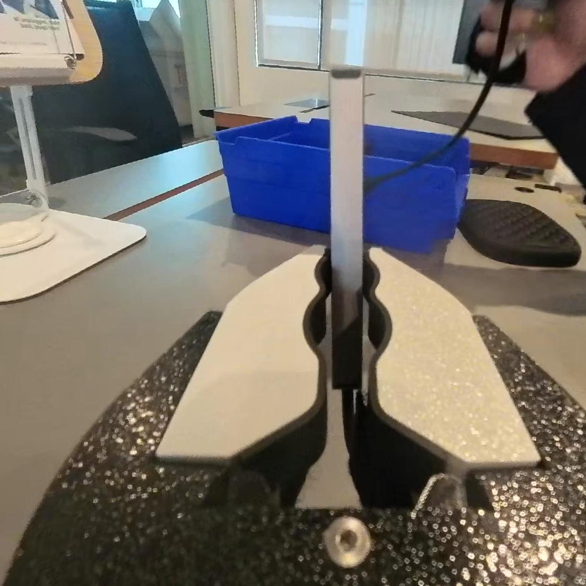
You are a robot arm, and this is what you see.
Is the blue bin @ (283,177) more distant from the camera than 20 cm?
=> yes
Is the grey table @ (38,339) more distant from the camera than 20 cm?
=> yes
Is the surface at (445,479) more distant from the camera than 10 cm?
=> no
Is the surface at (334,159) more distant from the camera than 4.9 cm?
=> yes
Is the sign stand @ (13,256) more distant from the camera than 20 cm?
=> yes
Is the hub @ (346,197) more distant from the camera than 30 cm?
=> no
